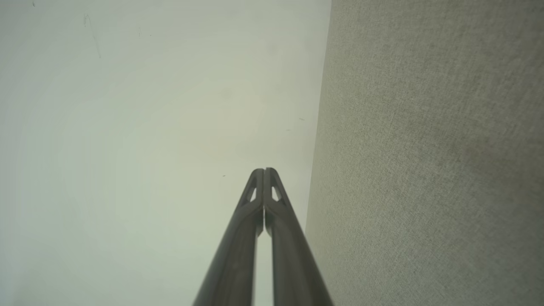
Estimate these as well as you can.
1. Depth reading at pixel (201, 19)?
about 0.280 m
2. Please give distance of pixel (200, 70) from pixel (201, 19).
about 0.069 m
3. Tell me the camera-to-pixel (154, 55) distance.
about 0.277 m
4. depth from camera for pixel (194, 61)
about 0.283 m
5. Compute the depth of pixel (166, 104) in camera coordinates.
about 0.299 m
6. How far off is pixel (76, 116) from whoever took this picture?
about 0.296 m
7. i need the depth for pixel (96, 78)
about 0.284 m
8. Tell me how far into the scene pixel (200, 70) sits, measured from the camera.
about 0.287 m
